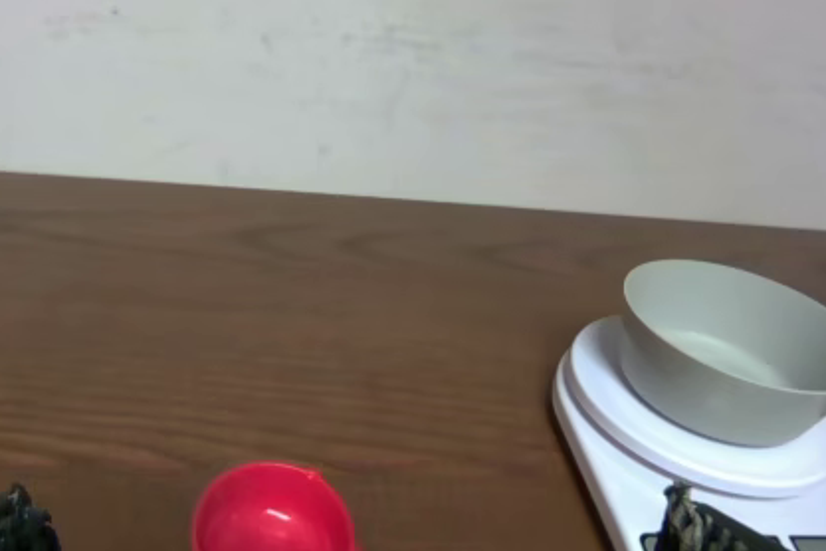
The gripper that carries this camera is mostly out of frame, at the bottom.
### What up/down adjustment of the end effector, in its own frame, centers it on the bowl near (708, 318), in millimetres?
It's 100 millimetres down in the gripper's frame.

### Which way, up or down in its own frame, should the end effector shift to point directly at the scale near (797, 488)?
Move the gripper down.

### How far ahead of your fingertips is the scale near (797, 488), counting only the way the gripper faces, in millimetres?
Something like 164 millimetres.

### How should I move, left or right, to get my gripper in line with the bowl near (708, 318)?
Right for the bowl near (708, 318).

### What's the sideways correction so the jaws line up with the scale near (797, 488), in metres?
That's 0.21 metres to the right.

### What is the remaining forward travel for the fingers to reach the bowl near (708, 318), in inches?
Roughly 11 inches.

